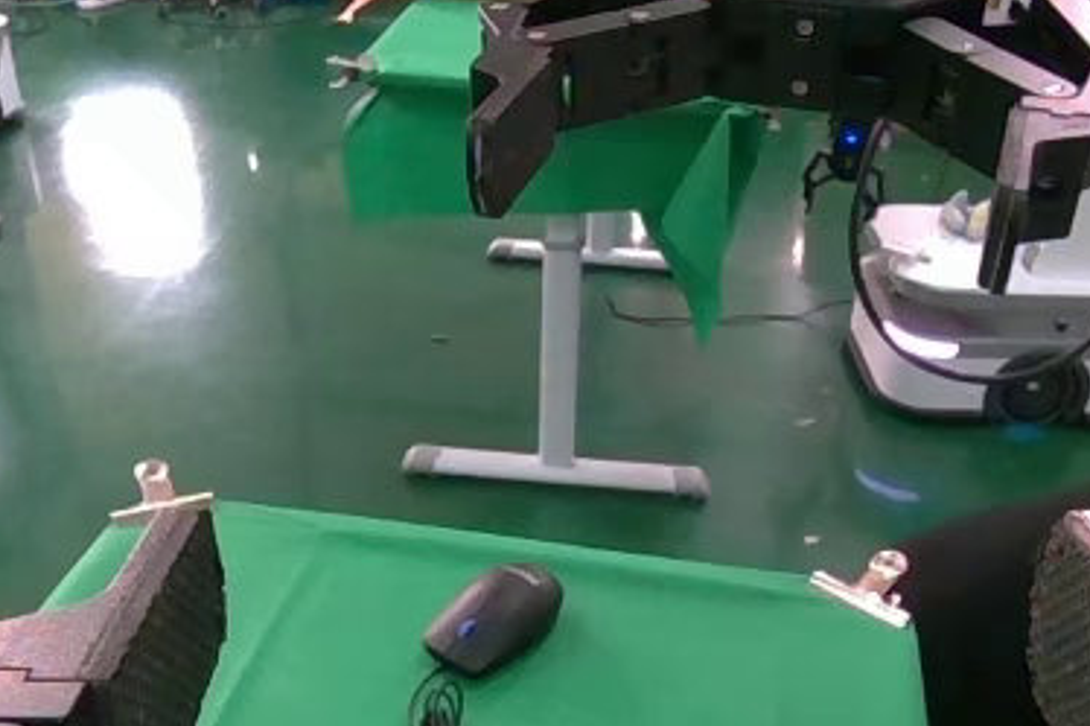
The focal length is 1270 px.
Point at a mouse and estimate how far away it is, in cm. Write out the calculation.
Location: (493, 622)
Edge pixels: (445, 670), (546, 569)
Size in pixels = √((546 - 445)² + (670 - 569)²) = 143 px
True size ≈ 9.8 cm
Depth = focal length · true size / size in pixels = 1270 · 9.8 / 143 = 87.0 cm
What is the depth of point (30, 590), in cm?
205.0
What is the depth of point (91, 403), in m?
2.53
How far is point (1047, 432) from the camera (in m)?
2.60
